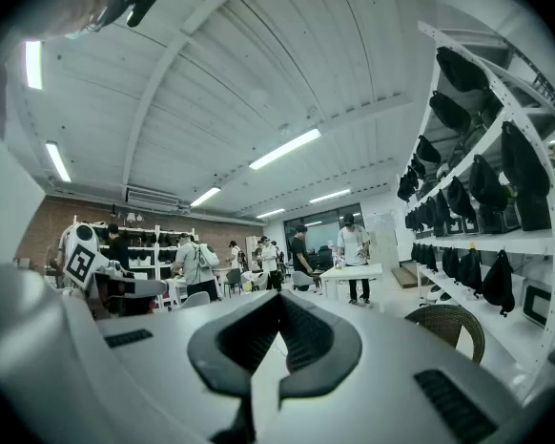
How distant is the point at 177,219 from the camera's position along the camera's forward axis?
409.6 centimetres

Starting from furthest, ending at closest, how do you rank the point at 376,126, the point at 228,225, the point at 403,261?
the point at 228,225 > the point at 403,261 > the point at 376,126

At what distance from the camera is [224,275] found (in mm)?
4118

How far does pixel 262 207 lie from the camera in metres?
5.029

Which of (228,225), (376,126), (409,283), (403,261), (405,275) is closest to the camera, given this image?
(376,126)

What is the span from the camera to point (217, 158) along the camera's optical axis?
2.465 m

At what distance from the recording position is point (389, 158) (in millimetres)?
2802

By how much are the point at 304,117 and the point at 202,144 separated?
64.70 inches

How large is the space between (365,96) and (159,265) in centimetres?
515.1

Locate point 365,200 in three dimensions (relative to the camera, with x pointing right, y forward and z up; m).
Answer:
(3.189, 4.673, 0.793)

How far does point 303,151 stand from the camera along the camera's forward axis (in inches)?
100.04

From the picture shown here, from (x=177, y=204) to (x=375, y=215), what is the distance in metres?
6.089

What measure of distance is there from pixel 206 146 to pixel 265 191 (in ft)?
7.397

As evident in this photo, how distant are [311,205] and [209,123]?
428.3cm

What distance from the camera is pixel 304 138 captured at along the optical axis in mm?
1722

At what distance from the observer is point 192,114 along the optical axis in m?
1.450

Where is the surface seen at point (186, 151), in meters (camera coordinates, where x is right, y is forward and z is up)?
(-1.571, 2.098, 1.207)

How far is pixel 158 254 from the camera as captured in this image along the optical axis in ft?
9.693

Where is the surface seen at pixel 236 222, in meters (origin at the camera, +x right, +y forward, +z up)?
(-1.644, 5.586, 0.000)

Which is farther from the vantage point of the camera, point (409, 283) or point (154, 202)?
point (154, 202)

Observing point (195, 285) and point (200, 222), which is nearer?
point (195, 285)

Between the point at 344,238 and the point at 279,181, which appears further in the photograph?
the point at 279,181

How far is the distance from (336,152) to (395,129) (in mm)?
1219
